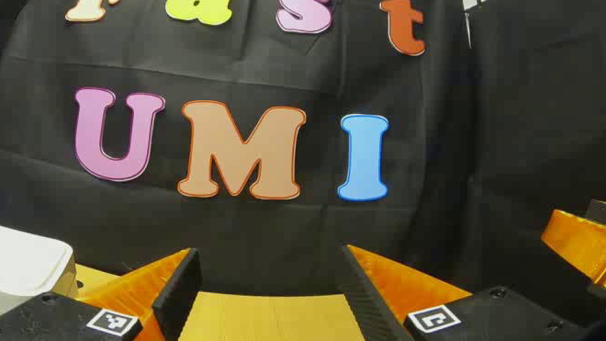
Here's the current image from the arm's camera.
What is the distance between the camera and point (180,109)? I need it in mm. Answer in JSON.

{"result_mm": 730}

Tell me the distance between point (399,109) and point (50,74). I need it in mm. Answer in JSON.

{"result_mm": 1117}

How far off is point (399,109) from whoever took this picture? I need it in mm. Answer in JSON.

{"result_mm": 811}

Measure how far point (319,167) and point (239,109) are from each other. I need it in mm. Answer in JSON.

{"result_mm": 290}

What's the distance from my viewpoint to point (50,74)? I need it in mm. Answer in JSON.

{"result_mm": 616}

Distance between point (143,15) and point (180,109) please
I need it in mm. Answer in JSON.

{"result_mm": 382}

Estimate the camera's range to point (319,167). I need it in mm. Answer in JSON.

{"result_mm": 818}

